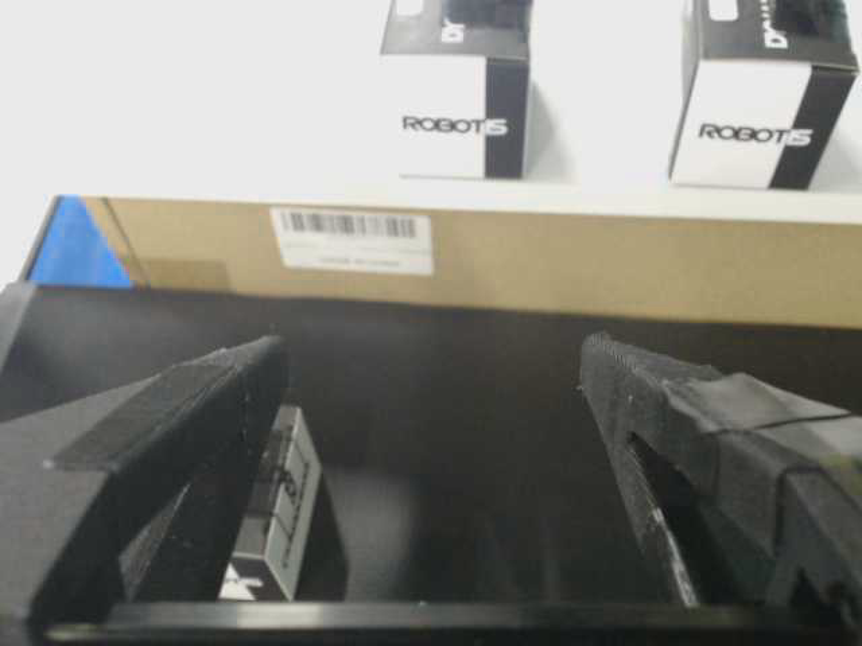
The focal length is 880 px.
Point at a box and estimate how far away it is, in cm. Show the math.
Position in the image: (771, 66)
Edges: (684, 87), (847, 97)
Apparent size = sqrt((847 - 684)**2 + (97 - 87)**2) = 163 px
Physical size ~ 4.9 cm
Distance from the camera = focal length * physical size / apparent size = 880 * 4.9 / 163 = 26.5 cm
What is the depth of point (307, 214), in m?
0.376
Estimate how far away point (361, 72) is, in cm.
35.3
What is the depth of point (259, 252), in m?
0.401
